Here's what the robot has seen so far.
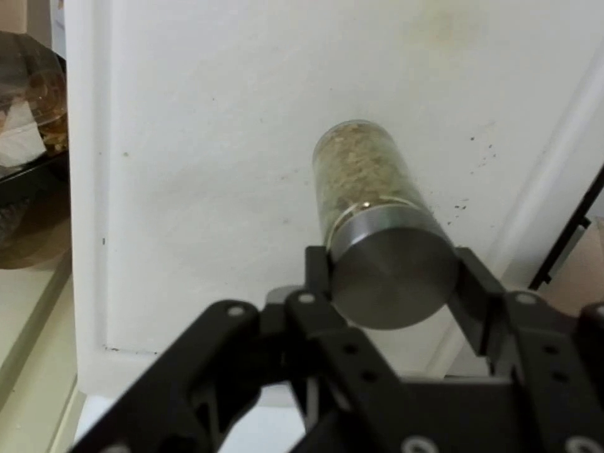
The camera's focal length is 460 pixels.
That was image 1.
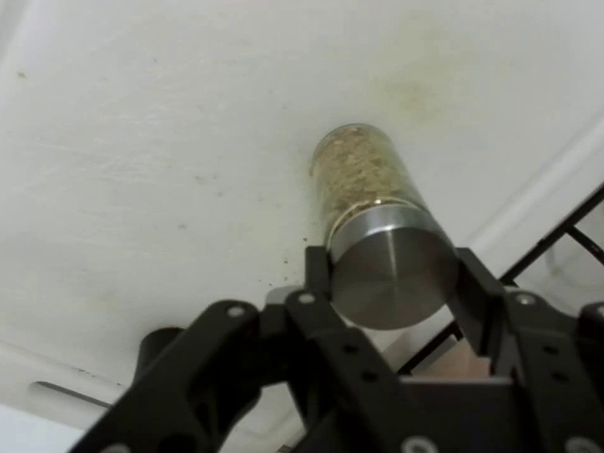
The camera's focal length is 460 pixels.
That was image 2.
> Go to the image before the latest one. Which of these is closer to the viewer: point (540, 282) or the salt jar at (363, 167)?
salt jar at (363, 167)
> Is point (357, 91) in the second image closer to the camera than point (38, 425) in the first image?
Yes
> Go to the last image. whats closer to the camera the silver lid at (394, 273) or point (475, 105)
silver lid at (394, 273)
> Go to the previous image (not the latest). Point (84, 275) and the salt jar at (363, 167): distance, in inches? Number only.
8.0
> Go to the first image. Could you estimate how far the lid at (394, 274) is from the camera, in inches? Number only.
5.8
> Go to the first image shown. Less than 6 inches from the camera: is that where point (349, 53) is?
No
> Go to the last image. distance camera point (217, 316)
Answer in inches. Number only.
4.5
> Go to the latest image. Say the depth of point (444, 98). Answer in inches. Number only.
9.0
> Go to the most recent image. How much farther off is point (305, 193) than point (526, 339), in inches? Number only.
5.7
